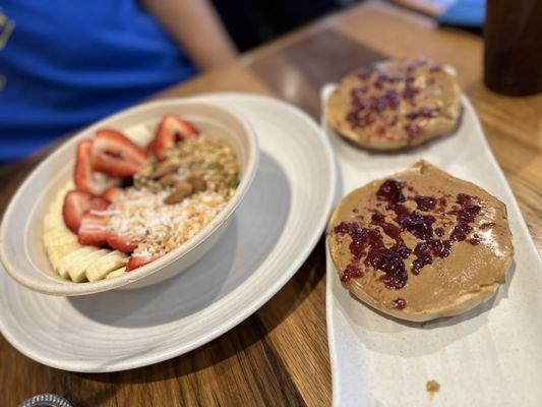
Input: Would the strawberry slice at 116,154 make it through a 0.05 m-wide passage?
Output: yes
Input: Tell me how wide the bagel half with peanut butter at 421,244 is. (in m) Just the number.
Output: 0.100
